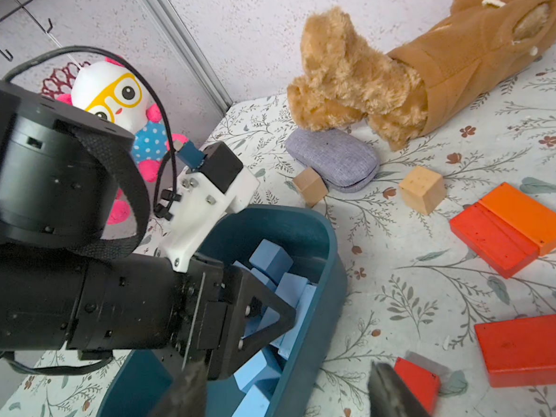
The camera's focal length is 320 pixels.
Question: Align with the teddy seen at (409, 88): left or right? Answer in a sentence.
Answer: Pretty sure it's right.

Question: Align with the grey pouch: left or right? Answer in a sentence.
Answer: Pretty sure it's right.

Question: Align with the blue block seen at (249, 415): left or right? Answer in a sentence.
Answer: Pretty sure it's left.

Question: Determine if the end effector, advanced 2 inches along its pointing direction, would still be short of the blue block seen at (249, 415).
Answer: Yes

